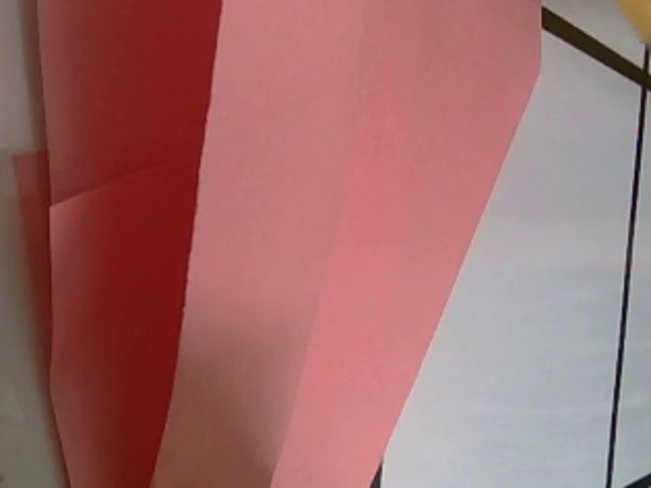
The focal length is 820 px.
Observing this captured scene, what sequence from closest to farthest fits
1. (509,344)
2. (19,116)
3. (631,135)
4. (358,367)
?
(19,116)
(358,367)
(509,344)
(631,135)

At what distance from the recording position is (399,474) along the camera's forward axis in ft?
0.402

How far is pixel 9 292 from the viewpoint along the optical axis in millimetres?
70

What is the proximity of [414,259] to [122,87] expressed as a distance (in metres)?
0.057

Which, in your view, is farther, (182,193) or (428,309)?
(428,309)

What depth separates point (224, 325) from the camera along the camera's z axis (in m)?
0.082

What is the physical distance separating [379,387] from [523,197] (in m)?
0.053

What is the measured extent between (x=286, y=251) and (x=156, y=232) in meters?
0.014

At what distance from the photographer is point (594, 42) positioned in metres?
0.170

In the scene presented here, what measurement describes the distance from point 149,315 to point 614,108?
0.446 ft

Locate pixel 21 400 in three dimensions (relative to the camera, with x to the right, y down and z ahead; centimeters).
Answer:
(-2.7, 1.4, 7.2)

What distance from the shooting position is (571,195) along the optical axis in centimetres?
16.6

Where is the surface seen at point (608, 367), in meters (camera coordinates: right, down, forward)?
(0.064, 0.028, 0.190)

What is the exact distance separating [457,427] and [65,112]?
3.51 inches

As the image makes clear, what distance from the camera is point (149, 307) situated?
78mm

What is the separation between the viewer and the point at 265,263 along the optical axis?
0.083m

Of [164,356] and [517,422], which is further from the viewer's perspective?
[517,422]

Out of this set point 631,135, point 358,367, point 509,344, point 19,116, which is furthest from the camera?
point 631,135

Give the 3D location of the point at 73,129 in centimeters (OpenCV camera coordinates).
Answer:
(-2.3, -1.0, 7.2)

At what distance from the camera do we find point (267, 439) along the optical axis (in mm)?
90

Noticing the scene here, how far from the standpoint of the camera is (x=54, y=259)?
72 mm

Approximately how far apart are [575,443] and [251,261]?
0.121m
